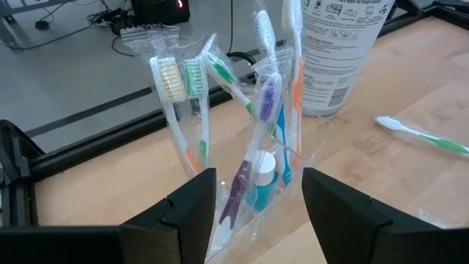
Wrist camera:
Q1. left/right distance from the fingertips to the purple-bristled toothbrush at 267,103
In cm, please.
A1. Estimate: 1.3 cm to the right.

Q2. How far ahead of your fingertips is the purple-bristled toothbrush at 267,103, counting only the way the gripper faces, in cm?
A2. Estimated 7.6 cm.

